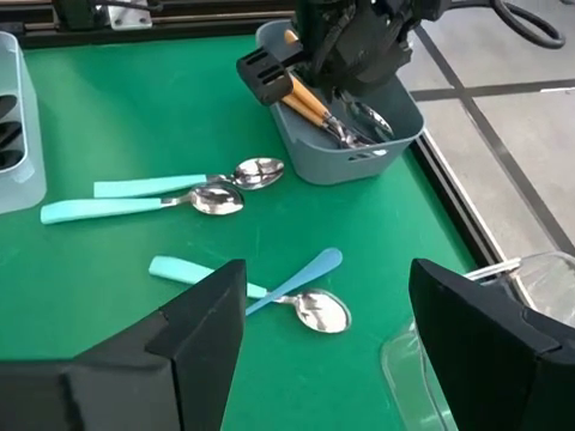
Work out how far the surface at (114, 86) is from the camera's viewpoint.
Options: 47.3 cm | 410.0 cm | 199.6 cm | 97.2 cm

47.3 cm

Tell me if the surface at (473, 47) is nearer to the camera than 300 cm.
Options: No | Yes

Yes

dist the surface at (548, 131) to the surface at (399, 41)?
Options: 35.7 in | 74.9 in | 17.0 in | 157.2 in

74.9 in

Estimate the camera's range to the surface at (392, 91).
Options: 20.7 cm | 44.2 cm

44.2 cm

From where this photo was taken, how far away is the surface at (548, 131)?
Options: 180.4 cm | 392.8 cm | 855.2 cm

180.4 cm

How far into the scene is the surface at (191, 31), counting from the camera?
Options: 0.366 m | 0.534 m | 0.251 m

0.534 m

